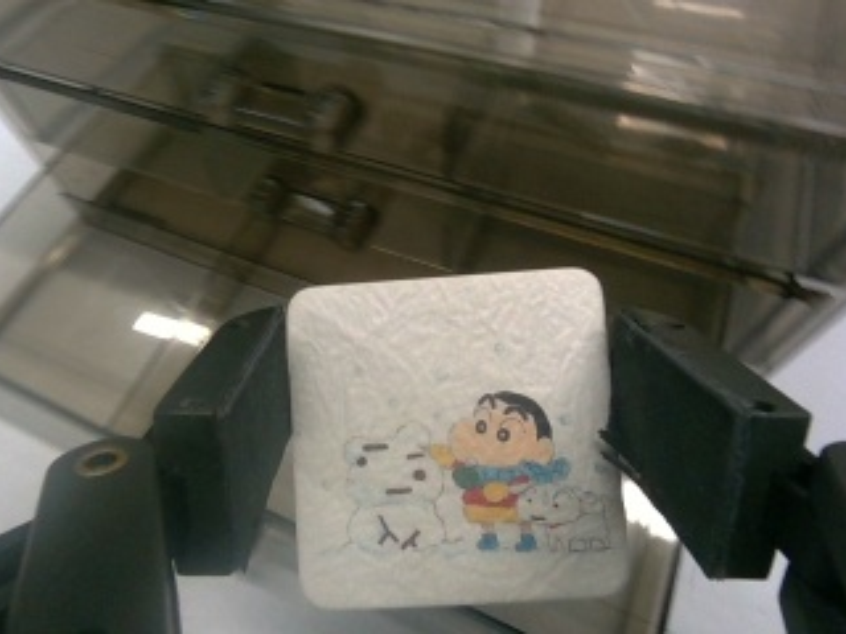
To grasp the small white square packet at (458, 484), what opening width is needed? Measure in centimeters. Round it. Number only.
5
